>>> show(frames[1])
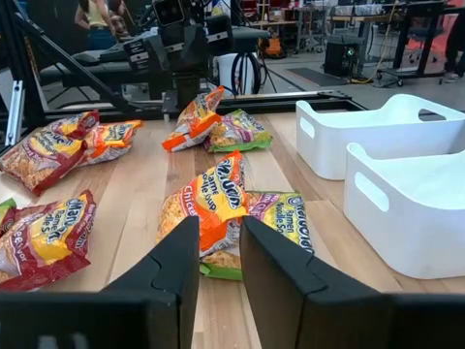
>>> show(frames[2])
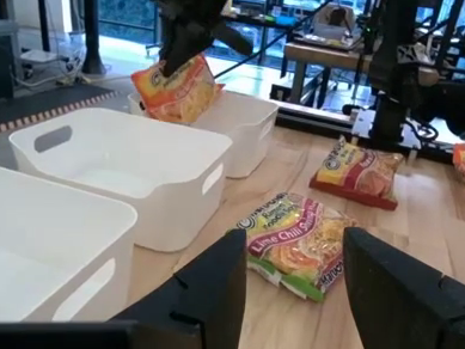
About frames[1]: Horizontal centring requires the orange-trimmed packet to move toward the right.
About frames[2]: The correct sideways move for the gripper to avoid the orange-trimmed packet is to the left.
